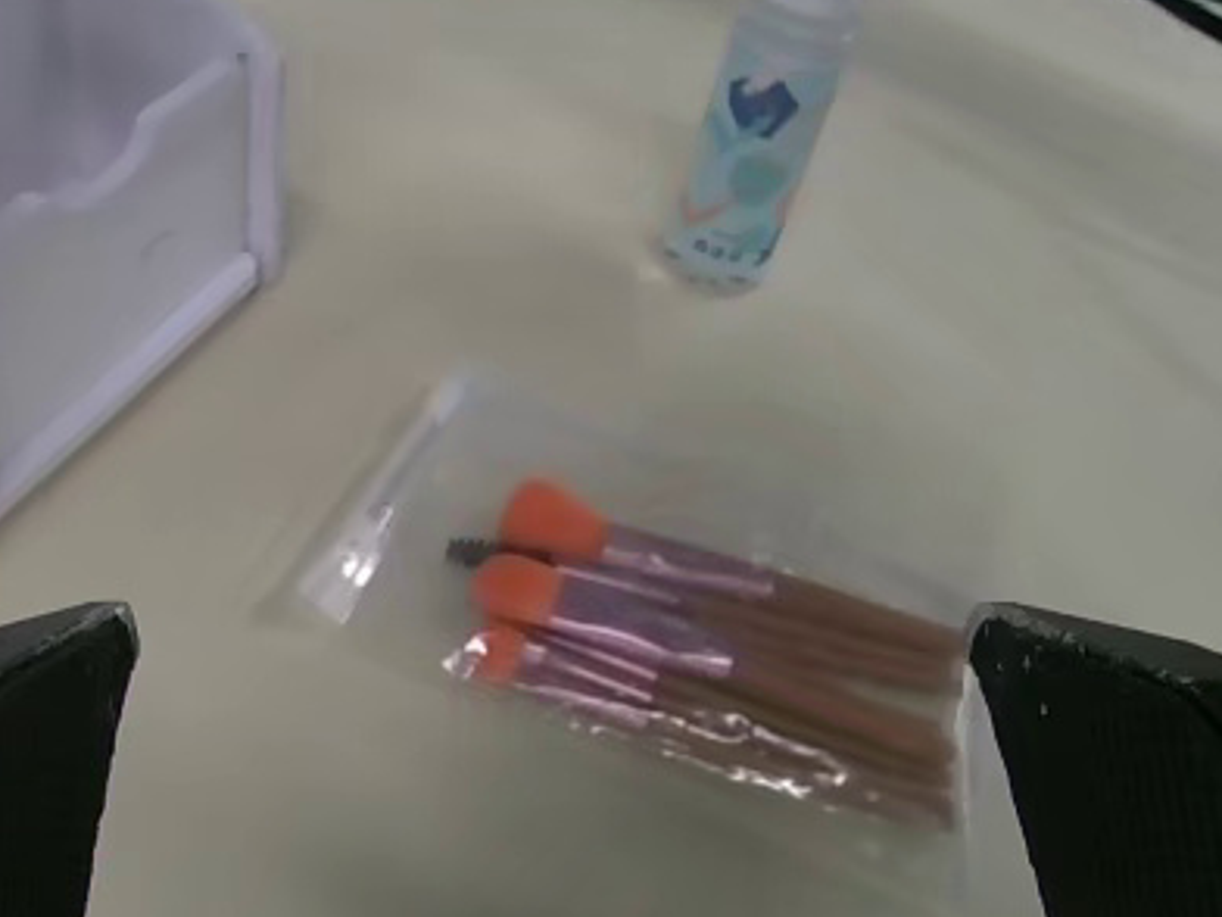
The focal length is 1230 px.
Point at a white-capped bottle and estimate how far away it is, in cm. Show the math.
Position in the image: (796, 29)
Endpoints: (720, 76), (823, 111)
Apparent span = √((823 - 720)² + (111 - 76)²) = 109 px
True span ≈ 2.9 cm
Distance from the camera = focal length · true span / apparent span = 1230 · 2.9 / 109 = 32.7 cm
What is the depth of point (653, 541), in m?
0.284
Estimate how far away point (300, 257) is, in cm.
34.9
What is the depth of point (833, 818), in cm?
24.3
